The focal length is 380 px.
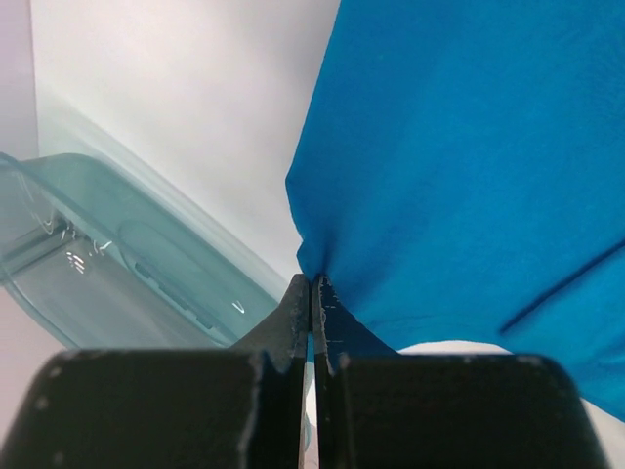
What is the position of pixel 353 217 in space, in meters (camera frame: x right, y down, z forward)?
(0.023, -0.013, 0.236)

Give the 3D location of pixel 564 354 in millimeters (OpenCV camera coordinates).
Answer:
(152, 71, 230)

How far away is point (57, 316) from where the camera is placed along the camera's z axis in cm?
45.1

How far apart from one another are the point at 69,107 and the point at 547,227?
0.380 meters

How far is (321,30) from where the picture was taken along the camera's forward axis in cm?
20.2

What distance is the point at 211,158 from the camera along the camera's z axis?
0.942 ft

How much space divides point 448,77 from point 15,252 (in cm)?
50.7

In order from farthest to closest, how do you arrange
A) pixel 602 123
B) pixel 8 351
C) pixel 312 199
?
pixel 8 351, pixel 312 199, pixel 602 123

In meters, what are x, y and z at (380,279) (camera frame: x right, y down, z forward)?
(0.042, 0.027, 0.249)

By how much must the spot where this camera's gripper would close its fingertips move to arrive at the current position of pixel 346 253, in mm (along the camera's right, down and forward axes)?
(21, -7, 96)

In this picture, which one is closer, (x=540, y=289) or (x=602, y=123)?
(x=602, y=123)

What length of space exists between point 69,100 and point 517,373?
0.396m

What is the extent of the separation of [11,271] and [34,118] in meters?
0.201

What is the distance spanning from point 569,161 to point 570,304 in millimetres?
83

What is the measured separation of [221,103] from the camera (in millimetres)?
256

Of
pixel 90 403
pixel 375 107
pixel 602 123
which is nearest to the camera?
pixel 90 403

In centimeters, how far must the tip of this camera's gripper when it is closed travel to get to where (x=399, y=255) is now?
10.5

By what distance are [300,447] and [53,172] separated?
12.89 inches

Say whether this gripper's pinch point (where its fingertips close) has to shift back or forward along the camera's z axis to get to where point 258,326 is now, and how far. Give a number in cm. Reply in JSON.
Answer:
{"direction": "back", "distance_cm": 5.6}

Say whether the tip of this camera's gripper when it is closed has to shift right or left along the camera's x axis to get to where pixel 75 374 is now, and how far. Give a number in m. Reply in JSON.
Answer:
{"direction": "left", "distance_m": 0.019}

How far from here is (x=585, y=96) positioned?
16.3 centimetres

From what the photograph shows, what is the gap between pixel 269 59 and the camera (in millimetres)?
224

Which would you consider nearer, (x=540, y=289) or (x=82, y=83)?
(x=540, y=289)

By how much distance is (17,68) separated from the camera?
0.319 m

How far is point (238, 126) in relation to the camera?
10.23 inches

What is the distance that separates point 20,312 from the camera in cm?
44.2
